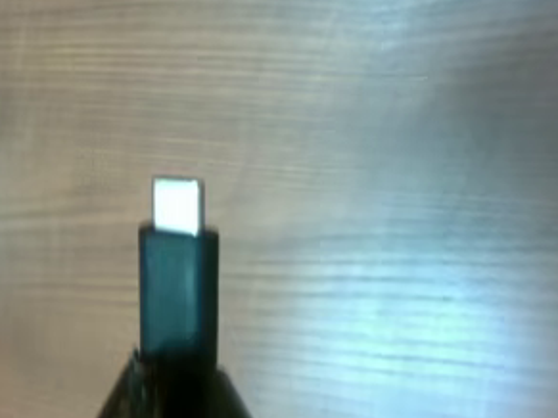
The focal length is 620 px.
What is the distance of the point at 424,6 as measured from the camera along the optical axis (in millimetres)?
217

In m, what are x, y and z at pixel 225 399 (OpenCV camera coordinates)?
(-0.007, 0.024, 0.080)

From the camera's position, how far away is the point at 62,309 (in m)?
0.335

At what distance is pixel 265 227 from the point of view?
0.894 feet

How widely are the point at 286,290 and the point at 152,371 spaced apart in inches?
7.67

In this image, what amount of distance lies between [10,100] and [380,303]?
196 mm

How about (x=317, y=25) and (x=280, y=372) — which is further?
(x=280, y=372)

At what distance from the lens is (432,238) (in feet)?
0.824

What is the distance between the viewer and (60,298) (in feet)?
1.089

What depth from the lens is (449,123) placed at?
0.231 m

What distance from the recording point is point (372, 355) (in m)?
0.282

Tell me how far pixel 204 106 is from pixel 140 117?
3.2 cm

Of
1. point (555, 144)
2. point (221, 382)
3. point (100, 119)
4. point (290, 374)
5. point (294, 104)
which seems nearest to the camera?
point (221, 382)

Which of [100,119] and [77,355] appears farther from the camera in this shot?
[77,355]

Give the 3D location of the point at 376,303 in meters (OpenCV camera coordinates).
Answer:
(0.039, 0.039, 0.271)

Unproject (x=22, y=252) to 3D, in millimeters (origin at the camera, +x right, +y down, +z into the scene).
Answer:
(-141, 24, 327)

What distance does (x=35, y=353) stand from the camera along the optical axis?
1.175 ft

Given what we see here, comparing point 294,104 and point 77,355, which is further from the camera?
point 77,355

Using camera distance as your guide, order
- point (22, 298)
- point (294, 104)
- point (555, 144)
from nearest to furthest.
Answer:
point (555, 144) < point (294, 104) < point (22, 298)

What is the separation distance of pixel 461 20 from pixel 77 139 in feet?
0.569

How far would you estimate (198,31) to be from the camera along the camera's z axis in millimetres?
244

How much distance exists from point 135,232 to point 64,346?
9.8cm

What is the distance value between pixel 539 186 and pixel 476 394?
0.310 ft
